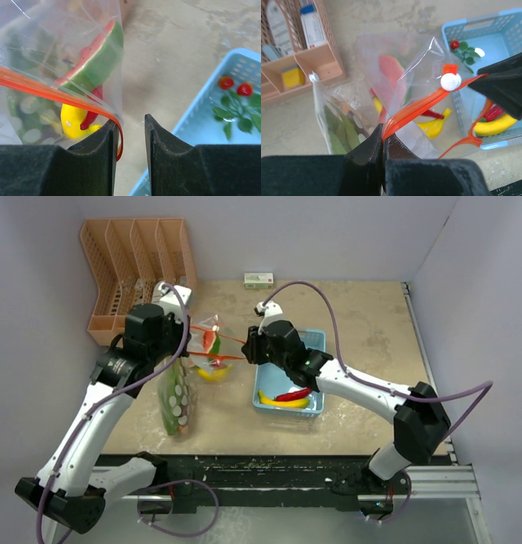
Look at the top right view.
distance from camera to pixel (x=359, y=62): 444 millimeters
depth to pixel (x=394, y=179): 30 millimeters
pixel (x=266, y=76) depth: 361 millimeters
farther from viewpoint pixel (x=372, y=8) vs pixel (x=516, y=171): pixel (x=372, y=8)
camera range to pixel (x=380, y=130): 119 millimeters
